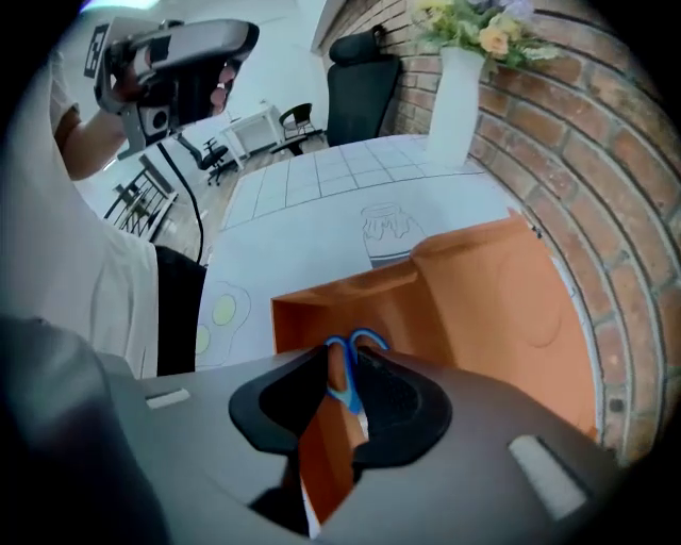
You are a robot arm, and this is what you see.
Estimate the real-world distance between the spot at 367,241 and the spot at 455,138. (in millimetres) Just the number.
290
how far the spot at 239,232 from the spot at 198,326
(in millimetres) Just the number.
163
Let me know the depth of the spot at 436,219. (in millimetres) Just the number.
210
In terms of depth, which comes first from the camera: the spot at 367,241 or the spot at 370,396?
spot at 370,396
I'd like to know the distance between the spot at 370,396 and the spot at 436,219. (in millimetres) Just the number.
231
Does the gap between the lens and the spot at 256,133 exceed 930 mm?
yes
checking depth order, the spot at 198,326 or the spot at 239,232 nearer the camera?
spot at 198,326
